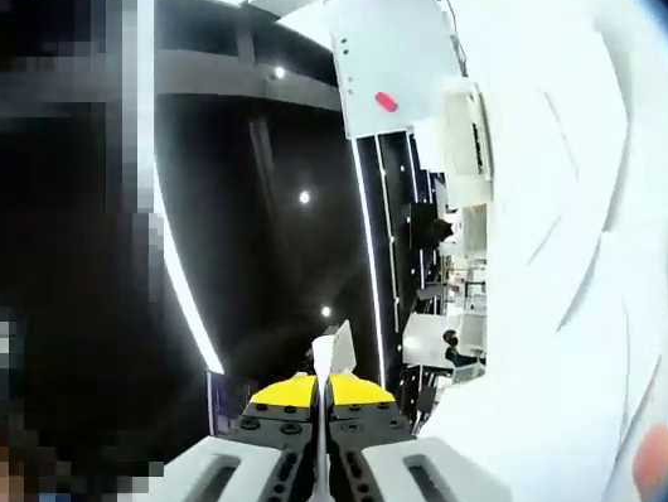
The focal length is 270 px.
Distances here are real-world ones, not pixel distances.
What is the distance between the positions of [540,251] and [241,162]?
2.853m

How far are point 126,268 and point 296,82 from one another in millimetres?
3256

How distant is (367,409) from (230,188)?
2761mm

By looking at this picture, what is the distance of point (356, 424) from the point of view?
7.0cm

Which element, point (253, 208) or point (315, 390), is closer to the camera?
point (315, 390)

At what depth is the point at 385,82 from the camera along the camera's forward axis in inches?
40.99

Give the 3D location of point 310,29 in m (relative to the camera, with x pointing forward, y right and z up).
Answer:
(3.048, -0.306, 3.461)

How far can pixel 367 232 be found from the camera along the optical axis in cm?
456.1

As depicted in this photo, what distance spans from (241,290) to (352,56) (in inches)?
92.23

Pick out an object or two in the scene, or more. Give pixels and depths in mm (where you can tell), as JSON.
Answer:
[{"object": "paper", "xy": [325, 352]}, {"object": "white panel", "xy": [388, 58], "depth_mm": 988}, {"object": "white table", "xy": [558, 266]}]

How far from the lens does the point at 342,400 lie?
86 millimetres

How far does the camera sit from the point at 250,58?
100.67 inches

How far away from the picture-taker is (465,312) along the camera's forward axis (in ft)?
9.649

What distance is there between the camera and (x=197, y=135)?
84.85 inches

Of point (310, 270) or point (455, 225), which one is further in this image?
point (310, 270)

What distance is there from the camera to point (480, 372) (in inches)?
116.86

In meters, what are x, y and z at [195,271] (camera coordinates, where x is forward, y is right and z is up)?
(2.207, -1.271, -0.189)

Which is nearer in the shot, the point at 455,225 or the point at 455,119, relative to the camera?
the point at 455,119
